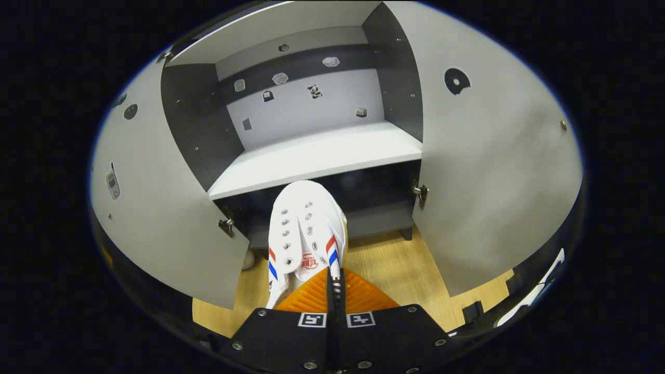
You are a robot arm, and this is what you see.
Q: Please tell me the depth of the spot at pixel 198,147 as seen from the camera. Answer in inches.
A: 11.4
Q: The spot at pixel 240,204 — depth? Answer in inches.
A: 17.8
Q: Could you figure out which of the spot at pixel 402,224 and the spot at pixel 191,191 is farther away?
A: spot at pixel 402,224
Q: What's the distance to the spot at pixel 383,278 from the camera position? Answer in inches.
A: 14.9
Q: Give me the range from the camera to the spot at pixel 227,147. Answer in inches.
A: 16.3
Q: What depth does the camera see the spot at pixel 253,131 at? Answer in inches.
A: 18.5
